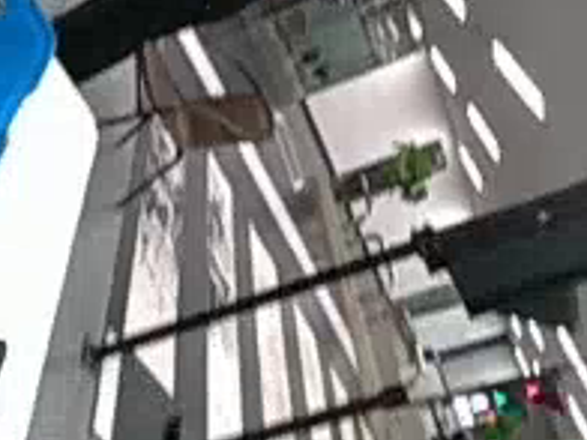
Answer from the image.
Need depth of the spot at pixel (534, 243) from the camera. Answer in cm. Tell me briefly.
Measured from the camera, the spot at pixel (534, 243) is 191.7cm away.
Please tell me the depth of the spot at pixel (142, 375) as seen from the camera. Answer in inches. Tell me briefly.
From the lens, the spot at pixel (142, 375) is about 97.0in away.
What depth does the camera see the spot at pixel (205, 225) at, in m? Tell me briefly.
The spot at pixel (205, 225) sits 3.830m from the camera.
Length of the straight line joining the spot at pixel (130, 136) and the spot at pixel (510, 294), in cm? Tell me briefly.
The distance from the spot at pixel (130, 136) to the spot at pixel (510, 294) is 184.8cm.
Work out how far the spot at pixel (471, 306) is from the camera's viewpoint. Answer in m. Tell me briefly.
Relative to the camera, the spot at pixel (471, 306) sits at a depth of 1.921m.
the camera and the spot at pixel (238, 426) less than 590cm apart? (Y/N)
Y
